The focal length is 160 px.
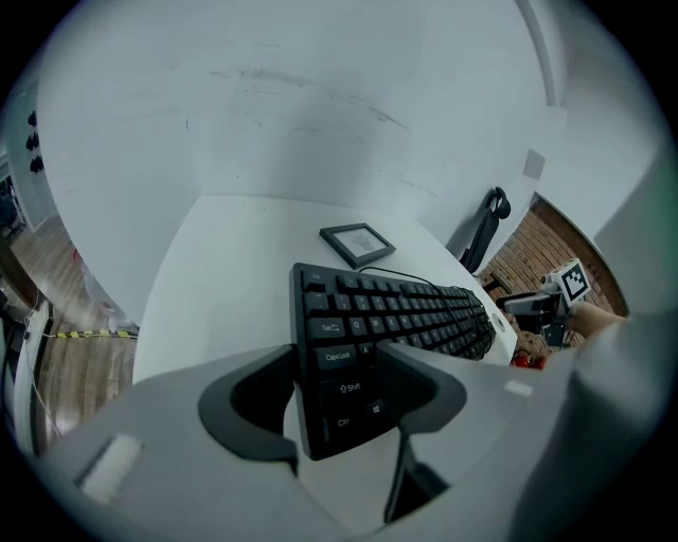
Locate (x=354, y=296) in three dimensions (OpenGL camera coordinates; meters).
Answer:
(0.015, -0.024, -0.128)

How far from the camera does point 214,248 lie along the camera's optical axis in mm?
216

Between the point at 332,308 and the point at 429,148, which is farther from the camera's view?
the point at 429,148

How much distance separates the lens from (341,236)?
1.086 ft

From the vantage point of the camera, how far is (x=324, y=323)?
0.111 m

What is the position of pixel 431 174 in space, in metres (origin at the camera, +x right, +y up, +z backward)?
(0.370, 0.361, -0.510)

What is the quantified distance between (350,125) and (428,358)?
0.478 meters

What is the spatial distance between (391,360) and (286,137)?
445 millimetres

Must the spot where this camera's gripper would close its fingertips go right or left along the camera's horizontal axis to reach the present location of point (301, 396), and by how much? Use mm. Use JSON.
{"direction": "left", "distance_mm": 32}

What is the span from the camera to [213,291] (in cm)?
17.2

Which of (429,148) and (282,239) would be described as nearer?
(282,239)

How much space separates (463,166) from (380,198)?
0.453 metres

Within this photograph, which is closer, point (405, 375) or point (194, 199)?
point (405, 375)

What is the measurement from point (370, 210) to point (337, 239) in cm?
29.5

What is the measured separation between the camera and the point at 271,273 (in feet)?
0.733

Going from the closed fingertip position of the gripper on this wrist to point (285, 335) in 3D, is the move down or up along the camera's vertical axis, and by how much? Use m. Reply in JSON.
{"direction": "down", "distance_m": 0.024}

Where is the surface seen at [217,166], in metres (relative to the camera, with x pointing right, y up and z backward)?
(-0.275, 0.237, -0.287)

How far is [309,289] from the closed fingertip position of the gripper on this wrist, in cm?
4.8

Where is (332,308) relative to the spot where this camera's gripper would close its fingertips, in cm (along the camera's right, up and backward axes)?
(-1.1, 2.2, -0.9)

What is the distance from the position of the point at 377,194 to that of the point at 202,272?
1.722ft

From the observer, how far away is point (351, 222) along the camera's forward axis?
0.411m

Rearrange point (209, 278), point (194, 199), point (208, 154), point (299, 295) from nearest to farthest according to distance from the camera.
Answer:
point (299, 295) → point (209, 278) → point (208, 154) → point (194, 199)

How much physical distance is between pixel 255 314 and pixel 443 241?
3.566 ft

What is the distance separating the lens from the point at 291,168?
0.362 m

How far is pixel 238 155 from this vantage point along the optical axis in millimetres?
290

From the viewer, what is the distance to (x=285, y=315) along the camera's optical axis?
0.614ft

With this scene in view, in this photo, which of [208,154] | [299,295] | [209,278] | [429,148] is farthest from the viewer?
[429,148]
